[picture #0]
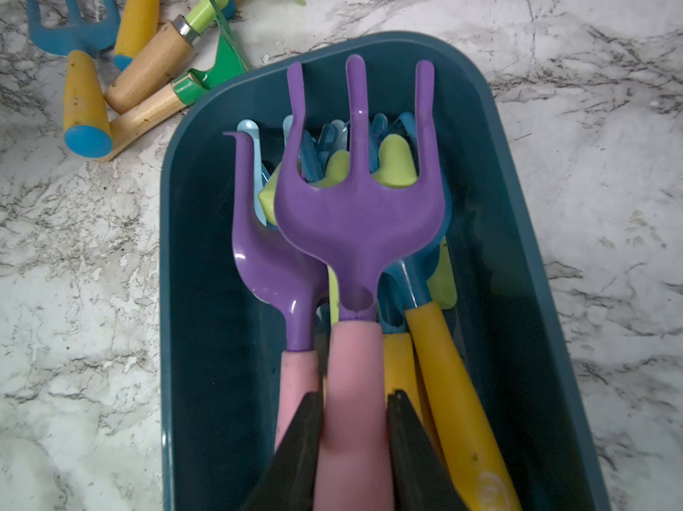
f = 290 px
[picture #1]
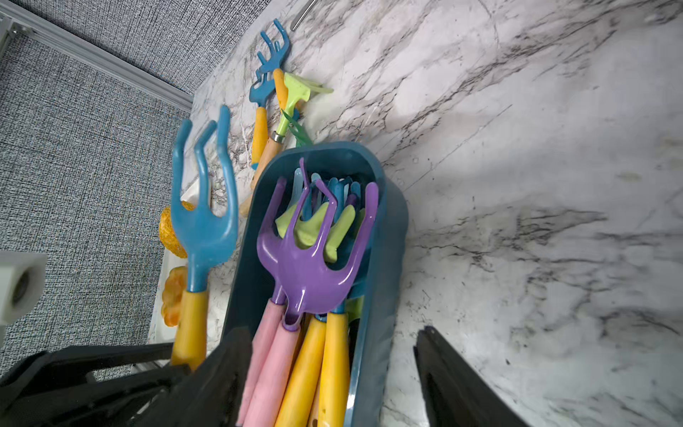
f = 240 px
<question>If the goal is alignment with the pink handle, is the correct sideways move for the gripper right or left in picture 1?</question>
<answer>left</answer>
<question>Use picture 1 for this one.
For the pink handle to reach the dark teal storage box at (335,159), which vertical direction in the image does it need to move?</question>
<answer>up</answer>
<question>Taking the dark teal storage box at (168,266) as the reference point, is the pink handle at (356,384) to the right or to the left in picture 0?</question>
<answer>right</answer>
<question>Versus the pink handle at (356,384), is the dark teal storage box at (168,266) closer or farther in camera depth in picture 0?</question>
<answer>farther</answer>
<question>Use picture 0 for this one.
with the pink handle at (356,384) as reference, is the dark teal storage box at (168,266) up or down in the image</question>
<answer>up</answer>
